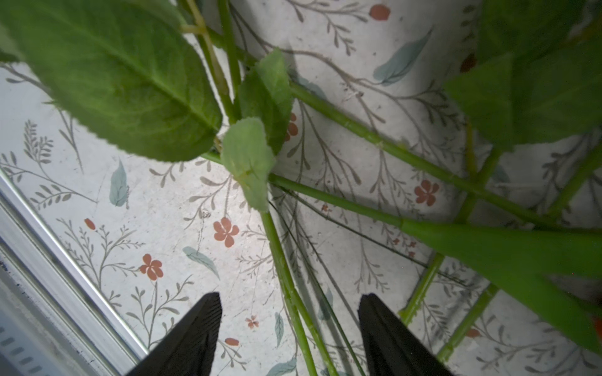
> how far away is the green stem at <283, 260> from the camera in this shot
~13.4 cm
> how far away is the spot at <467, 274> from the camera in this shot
~13.1 cm
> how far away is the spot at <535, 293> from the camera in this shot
~10.2 cm
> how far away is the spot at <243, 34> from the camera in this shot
~10.7 cm
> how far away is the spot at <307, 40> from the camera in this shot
~10.5 cm
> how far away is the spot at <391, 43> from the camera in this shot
~10.2 cm
